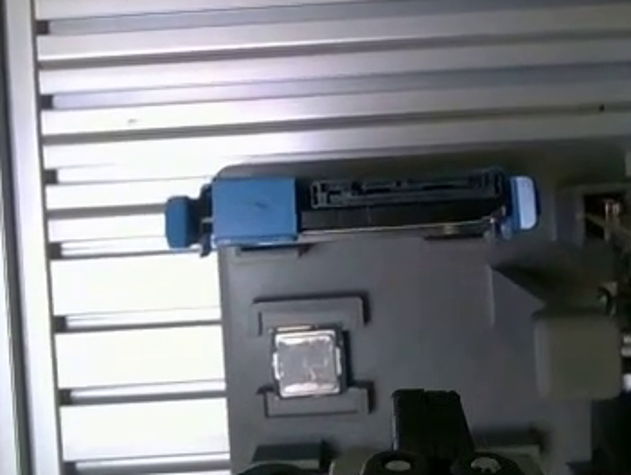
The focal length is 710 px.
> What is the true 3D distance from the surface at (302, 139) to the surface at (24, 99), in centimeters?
15.0 centimeters
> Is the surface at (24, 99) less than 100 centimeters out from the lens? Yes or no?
Yes.
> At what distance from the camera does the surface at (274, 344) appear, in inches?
Maybe 14.6 inches.
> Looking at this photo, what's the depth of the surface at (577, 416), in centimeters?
I'd say 37.1 centimeters.
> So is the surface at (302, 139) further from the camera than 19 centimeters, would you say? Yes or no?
Yes.
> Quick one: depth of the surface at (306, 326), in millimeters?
Roughly 369 millimeters from the viewpoint.
